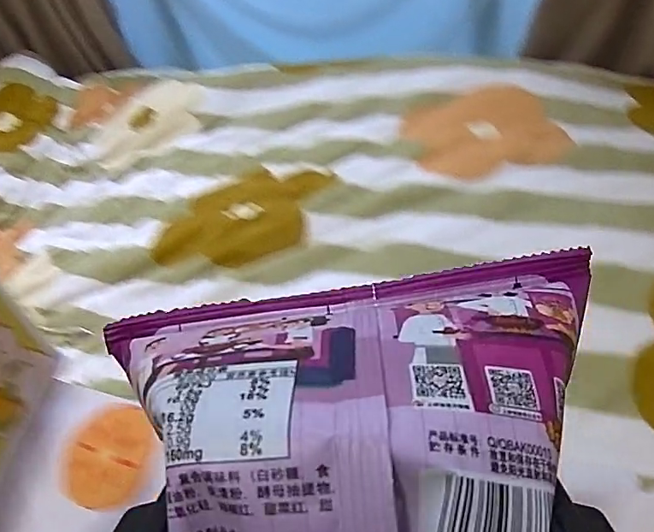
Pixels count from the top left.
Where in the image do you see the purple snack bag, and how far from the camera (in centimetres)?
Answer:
column 358, row 468, 7.4 cm
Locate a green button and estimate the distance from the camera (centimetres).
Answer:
Not found.
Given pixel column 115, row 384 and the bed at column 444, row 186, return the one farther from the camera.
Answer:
The bed at column 444, row 186.
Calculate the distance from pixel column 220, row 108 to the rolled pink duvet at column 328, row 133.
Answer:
Not in view.
